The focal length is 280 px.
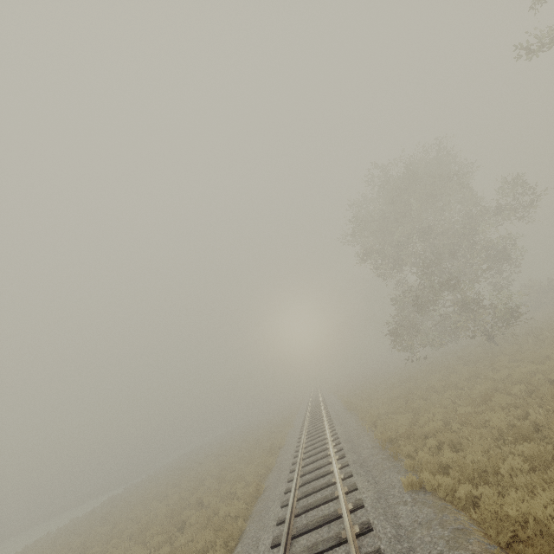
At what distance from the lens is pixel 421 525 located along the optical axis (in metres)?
5.54

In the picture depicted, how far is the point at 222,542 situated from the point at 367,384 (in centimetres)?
2528

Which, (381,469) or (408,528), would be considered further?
(381,469)

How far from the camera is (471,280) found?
18.7 meters

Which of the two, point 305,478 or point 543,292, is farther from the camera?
point 543,292

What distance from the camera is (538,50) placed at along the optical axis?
9875 millimetres

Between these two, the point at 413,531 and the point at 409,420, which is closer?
the point at 413,531

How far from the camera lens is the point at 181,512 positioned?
14195 millimetres

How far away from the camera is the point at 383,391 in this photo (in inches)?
953

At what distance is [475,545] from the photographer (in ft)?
15.2

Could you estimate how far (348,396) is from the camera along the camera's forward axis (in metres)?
29.5

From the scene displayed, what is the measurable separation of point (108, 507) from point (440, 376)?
3308 cm

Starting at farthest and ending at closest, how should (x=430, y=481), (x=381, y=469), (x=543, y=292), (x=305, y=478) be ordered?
(x=543, y=292), (x=305, y=478), (x=381, y=469), (x=430, y=481)

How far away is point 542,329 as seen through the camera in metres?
18.4

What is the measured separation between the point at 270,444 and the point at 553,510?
1799 cm

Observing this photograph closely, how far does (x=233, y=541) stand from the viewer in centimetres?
872

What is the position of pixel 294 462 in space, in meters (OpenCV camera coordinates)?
(0.82, 8.63, 12.88)

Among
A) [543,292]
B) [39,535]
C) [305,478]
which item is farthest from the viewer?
[39,535]

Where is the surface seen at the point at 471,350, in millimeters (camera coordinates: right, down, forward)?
(17583, 6618, 25062)

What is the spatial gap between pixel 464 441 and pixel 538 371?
21.1 feet

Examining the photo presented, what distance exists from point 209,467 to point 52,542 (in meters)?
11.3
